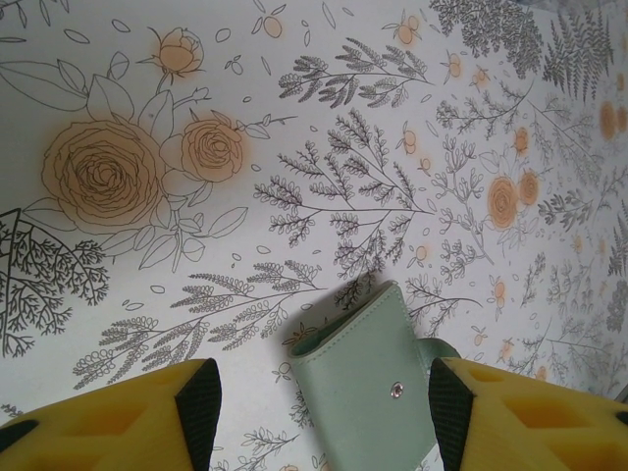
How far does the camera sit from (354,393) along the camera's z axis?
0.186 meters

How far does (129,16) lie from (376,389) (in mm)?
197

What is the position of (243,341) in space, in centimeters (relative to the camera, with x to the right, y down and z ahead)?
(-3.3, 4.7, 17.0)

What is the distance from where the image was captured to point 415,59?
22.8 cm

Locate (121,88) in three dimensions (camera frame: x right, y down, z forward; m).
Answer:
(-0.072, -0.054, 0.140)

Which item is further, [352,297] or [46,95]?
[352,297]

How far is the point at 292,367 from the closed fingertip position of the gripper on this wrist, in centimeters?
8.5

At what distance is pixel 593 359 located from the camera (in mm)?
389

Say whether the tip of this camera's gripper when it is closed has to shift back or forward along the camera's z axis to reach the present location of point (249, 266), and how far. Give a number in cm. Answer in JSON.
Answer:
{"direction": "forward", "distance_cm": 7.7}

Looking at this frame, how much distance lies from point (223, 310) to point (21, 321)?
70mm

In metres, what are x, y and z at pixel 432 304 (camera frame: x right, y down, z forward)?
(0.073, 0.043, 0.242)

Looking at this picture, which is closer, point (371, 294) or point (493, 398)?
point (493, 398)

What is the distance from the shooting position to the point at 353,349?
18.4 centimetres

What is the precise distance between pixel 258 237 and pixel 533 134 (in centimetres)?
25.8

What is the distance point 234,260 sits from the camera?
0.546 feet

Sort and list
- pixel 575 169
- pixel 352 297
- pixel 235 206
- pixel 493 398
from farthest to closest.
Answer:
1. pixel 575 169
2. pixel 352 297
3. pixel 235 206
4. pixel 493 398

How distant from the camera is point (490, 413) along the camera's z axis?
0.209ft

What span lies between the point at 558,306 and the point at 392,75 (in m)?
0.266

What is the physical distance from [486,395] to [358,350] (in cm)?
12.1

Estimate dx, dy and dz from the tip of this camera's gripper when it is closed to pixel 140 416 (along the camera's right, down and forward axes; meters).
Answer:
(-0.032, -0.003, -0.028)

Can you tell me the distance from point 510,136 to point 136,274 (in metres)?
0.276

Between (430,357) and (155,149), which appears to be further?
(430,357)

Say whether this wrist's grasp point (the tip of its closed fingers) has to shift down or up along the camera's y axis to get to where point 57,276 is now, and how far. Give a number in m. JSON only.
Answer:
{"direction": "up", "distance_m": 0.021}

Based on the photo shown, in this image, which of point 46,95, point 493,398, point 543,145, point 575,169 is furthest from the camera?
point 575,169

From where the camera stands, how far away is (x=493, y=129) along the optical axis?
10.87 inches

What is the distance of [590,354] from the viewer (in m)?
0.385

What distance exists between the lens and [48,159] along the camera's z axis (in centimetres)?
12.8
